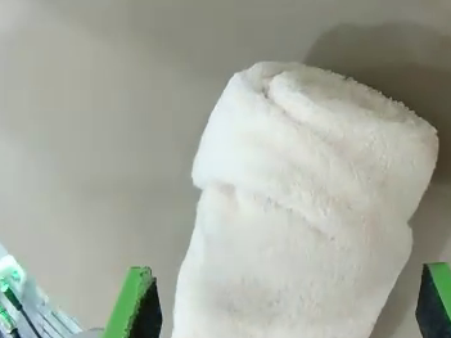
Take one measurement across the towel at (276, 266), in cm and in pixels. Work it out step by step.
Real span ≈ 6.7 cm
Opposite edges: (190, 241), (387, 298)
Span in pixels = √((387 − 190)² + (298 − 241)²) = 205 px
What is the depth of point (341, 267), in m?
0.13
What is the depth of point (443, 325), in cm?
11.7
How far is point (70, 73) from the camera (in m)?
0.26
